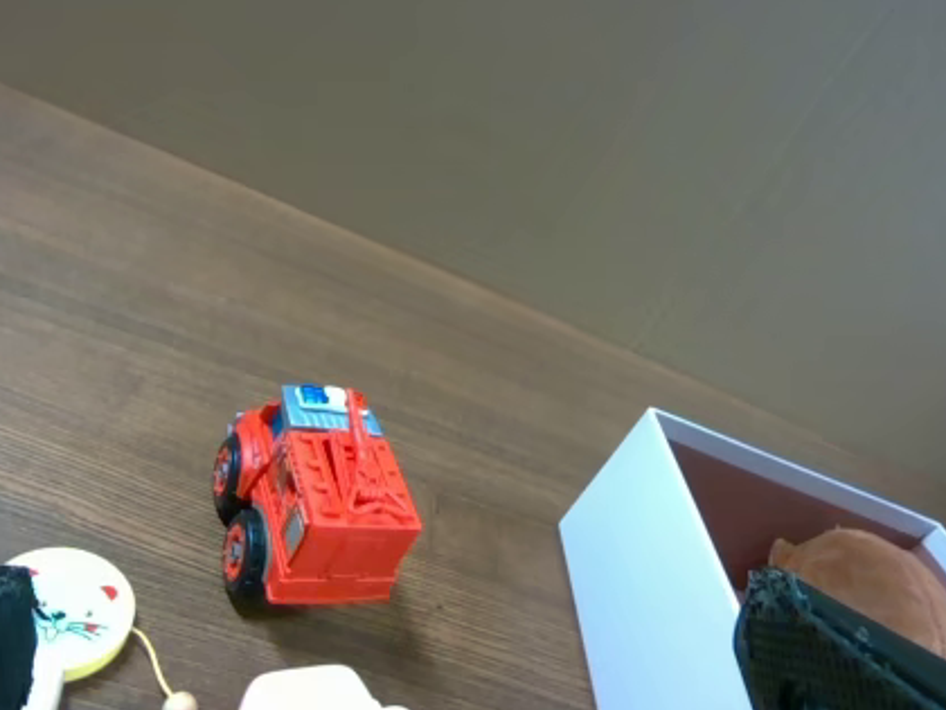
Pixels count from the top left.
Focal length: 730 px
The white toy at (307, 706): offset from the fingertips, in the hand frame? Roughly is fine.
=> 25 millimeters left, 122 millimeters down and 78 millimeters forward in the gripper frame.
